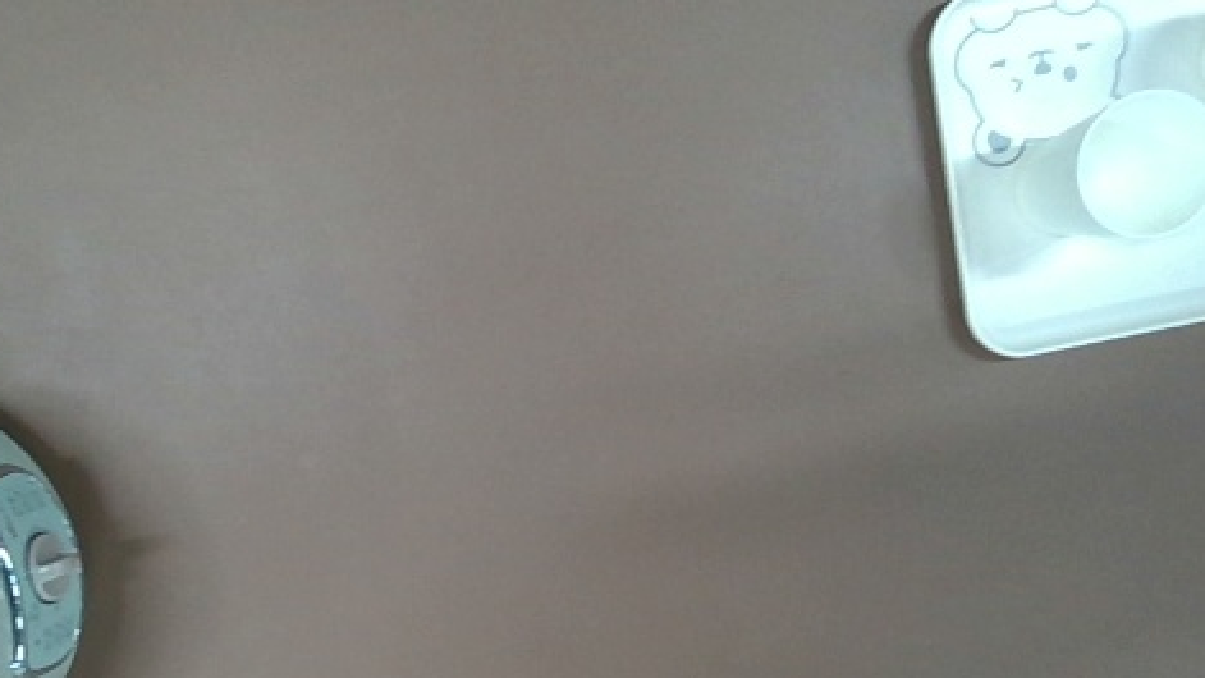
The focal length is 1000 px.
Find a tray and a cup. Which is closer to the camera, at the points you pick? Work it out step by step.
Tray: pixel (1068, 308), depth ≈ 60.9 cm
Cup: pixel (1149, 167), depth ≈ 52.7 cm
Depths: 52.7 < 60.9
Closer: cup
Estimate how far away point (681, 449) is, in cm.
62.9
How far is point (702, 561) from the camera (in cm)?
63.8
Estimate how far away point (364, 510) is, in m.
0.640
